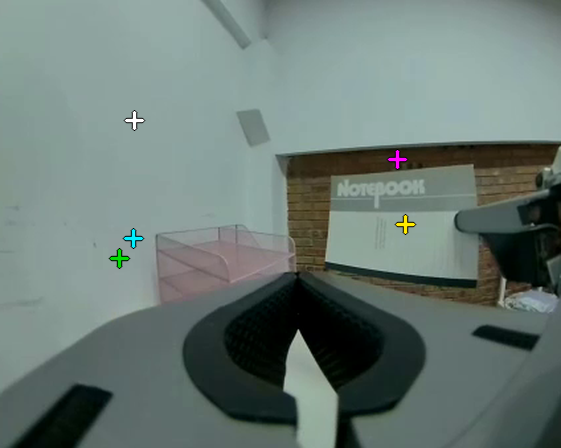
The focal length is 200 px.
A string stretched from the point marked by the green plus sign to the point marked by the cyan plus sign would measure 70 mm.
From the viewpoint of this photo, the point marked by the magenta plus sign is 1014 mm away.
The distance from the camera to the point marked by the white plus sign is 480 mm.
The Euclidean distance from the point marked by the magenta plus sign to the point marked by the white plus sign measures 1268 mm.
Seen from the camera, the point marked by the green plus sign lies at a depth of 498 mm.
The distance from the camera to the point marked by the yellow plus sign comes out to 218 mm.
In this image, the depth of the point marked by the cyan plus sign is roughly 535 mm.
